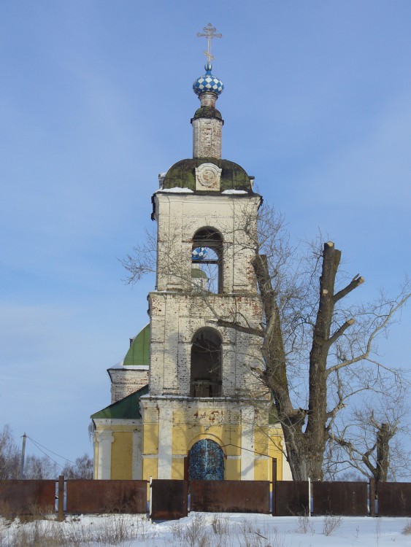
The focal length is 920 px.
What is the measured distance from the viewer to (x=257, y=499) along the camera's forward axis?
51.1 feet

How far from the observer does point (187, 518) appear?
49.0ft

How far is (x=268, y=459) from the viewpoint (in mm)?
22719

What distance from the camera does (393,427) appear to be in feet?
76.8

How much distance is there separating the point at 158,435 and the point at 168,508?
706 centimetres

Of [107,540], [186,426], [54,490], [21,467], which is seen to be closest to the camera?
[107,540]

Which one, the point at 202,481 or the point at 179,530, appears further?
the point at 202,481

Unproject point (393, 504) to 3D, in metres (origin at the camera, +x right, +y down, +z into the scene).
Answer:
(3.17, 3.91, 15.55)

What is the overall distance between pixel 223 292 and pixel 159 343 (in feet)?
6.86

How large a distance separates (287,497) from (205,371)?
967cm

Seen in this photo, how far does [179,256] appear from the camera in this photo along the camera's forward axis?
23234 millimetres

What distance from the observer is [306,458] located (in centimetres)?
1873

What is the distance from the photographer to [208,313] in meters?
23.2

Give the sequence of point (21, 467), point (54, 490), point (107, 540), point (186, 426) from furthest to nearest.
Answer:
point (21, 467)
point (186, 426)
point (54, 490)
point (107, 540)

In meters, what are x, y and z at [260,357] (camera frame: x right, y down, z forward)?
(1.39, 2.09, 22.94)

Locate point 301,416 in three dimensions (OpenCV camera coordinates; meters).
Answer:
(1.97, 2.91, 18.75)

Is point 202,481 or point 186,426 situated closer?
point 202,481

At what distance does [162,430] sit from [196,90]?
950cm

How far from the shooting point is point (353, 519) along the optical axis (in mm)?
15016

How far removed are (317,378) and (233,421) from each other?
171 inches

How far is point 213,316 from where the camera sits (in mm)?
23109

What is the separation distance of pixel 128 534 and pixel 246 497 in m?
2.69

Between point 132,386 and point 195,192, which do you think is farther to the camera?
point 132,386
